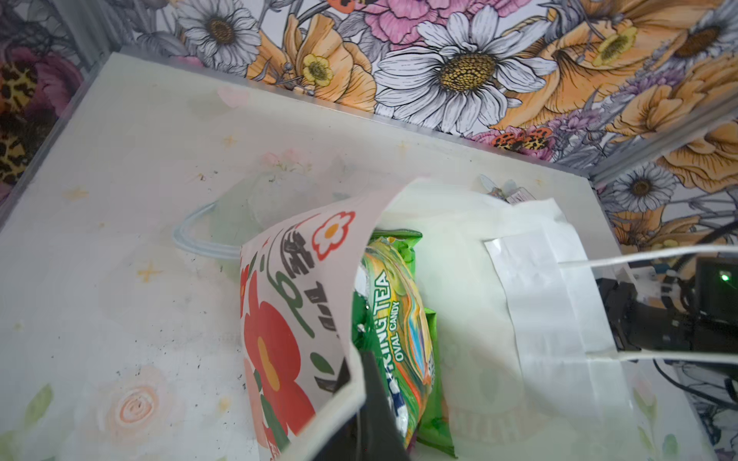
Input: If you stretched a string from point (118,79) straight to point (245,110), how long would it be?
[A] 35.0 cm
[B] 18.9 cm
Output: B
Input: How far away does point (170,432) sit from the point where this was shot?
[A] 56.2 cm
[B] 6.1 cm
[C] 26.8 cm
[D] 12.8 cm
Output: C
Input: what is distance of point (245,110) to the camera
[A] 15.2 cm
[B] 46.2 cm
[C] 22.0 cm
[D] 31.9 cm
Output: B
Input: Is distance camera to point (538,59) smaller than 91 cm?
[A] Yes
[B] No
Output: A
